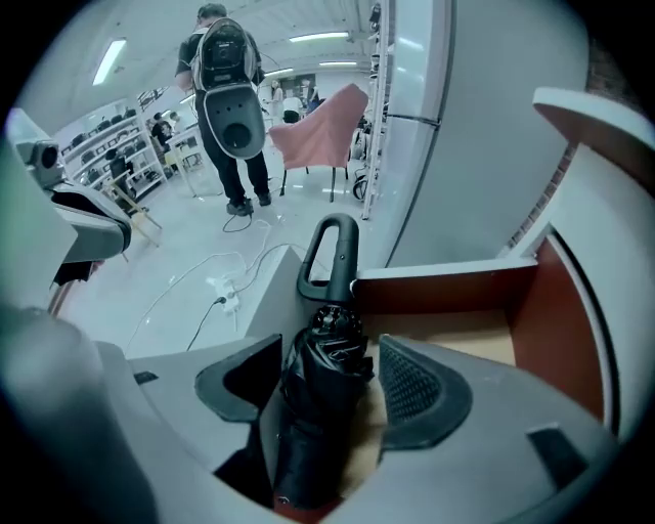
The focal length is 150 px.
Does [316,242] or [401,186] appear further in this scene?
[401,186]

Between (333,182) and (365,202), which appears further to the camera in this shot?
(333,182)

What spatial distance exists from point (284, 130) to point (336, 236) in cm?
89.3

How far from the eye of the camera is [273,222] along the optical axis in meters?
1.106

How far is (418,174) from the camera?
0.339 meters

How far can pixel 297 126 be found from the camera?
879 mm

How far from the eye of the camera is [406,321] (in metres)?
0.200

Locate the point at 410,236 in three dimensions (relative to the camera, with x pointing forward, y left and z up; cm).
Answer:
(50.0, -28.9, 8.2)

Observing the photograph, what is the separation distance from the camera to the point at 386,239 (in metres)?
0.545

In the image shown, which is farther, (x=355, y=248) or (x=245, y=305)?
(x=245, y=305)

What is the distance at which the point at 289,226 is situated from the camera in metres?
1.073

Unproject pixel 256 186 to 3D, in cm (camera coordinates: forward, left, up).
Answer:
(115.5, 60.4, 61.7)

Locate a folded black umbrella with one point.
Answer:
(321, 400)

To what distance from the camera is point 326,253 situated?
91.8 cm

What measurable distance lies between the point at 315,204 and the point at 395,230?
90.9 centimetres

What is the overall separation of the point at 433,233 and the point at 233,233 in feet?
3.950

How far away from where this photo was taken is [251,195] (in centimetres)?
133.8

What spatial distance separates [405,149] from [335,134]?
81.8 centimetres
